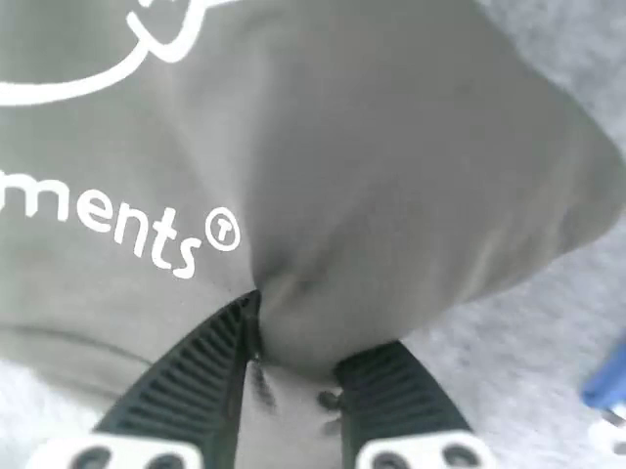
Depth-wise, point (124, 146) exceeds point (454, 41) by 24mm.
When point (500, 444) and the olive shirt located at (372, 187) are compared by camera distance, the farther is point (500, 444).
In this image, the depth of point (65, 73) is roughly 130mm.
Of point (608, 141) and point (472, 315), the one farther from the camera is point (472, 315).
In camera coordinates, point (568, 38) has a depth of 124mm.
